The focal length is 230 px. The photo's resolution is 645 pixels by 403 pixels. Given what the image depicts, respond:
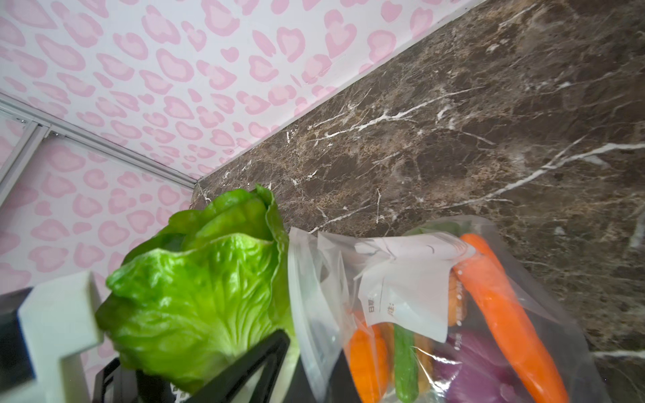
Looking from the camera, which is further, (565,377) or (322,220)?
(322,220)

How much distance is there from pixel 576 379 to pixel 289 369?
0.25 meters

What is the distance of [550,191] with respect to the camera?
243 mm

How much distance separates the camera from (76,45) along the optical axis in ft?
1.52

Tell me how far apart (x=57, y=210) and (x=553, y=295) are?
3.275 ft

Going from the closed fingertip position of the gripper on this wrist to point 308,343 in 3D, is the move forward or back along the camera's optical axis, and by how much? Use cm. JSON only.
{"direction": "back", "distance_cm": 1.8}

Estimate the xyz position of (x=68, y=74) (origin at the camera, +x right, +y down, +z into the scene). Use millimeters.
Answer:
(-572, -272, 513)

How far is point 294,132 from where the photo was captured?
56.9 centimetres

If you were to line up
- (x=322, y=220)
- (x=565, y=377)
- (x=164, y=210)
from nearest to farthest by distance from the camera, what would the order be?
(x=565, y=377)
(x=322, y=220)
(x=164, y=210)

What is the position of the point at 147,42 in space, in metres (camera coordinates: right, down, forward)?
(-0.352, -0.304, 0.460)

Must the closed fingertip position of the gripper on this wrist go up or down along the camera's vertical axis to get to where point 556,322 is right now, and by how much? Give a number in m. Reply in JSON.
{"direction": "down", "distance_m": 0.054}

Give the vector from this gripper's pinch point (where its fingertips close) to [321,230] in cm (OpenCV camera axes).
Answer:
(0.3, -0.2, 31.9)

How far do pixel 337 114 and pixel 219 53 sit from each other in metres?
0.28

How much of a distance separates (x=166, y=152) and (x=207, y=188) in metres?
0.17

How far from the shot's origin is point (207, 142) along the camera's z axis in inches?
27.70

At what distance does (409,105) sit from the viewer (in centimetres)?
38.6

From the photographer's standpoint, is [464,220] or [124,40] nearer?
[464,220]

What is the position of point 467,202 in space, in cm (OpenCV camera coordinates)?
(18.6, 0.0, 28.7)

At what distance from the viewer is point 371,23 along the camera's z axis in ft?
1.41

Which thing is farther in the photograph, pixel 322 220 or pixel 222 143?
pixel 222 143

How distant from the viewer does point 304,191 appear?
475mm

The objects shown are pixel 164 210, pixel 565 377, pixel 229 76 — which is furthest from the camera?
pixel 164 210

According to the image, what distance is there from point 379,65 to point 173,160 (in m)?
0.72

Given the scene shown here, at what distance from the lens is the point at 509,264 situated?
0.24 metres

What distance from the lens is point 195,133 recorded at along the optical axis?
67.4 centimetres

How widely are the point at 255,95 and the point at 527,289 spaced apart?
60.2 centimetres

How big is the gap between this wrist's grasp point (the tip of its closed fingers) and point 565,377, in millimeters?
249
